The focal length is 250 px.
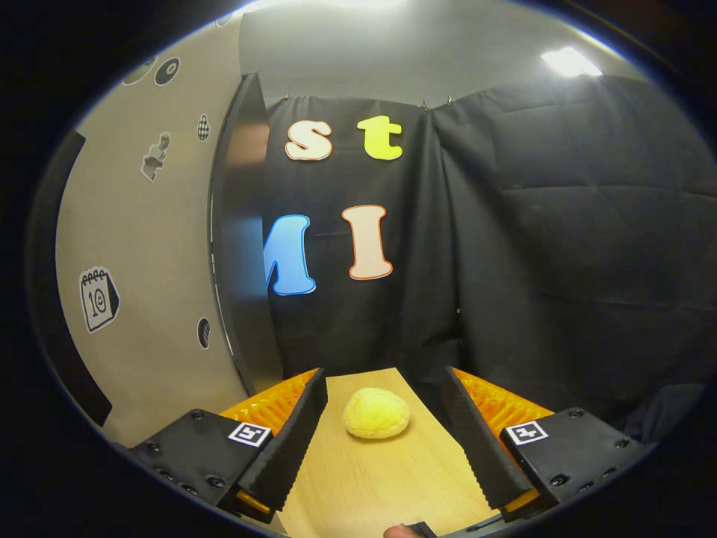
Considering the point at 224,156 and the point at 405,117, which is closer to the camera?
the point at 224,156

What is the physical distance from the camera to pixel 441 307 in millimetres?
756

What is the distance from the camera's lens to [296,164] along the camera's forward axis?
0.722 metres

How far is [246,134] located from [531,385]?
110.4 centimetres

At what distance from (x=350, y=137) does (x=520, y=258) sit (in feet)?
2.544

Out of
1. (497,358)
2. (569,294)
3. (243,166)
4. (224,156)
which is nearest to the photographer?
(224,156)

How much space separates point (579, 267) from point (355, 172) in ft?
2.612

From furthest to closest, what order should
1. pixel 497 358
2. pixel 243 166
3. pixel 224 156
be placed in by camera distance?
pixel 497 358, pixel 243 166, pixel 224 156

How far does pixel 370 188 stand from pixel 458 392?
30.59 inches

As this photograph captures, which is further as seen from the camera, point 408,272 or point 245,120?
point 408,272

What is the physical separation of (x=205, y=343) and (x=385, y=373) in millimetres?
577

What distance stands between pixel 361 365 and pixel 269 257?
489mm

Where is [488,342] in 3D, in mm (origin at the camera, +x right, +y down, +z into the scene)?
(438, 287, 688)

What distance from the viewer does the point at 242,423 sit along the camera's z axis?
68 mm

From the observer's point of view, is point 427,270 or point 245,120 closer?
point 245,120

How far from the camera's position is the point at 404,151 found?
0.812m

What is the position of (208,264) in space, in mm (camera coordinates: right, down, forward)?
(-207, -9, 280)

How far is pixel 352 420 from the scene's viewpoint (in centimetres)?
40.1

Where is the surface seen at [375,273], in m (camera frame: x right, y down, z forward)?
(0.053, 0.018, 0.755)

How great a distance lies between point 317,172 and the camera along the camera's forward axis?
2.420 ft

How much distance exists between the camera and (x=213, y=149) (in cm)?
25.9

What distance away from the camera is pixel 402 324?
773 millimetres

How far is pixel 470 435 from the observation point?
7.4cm
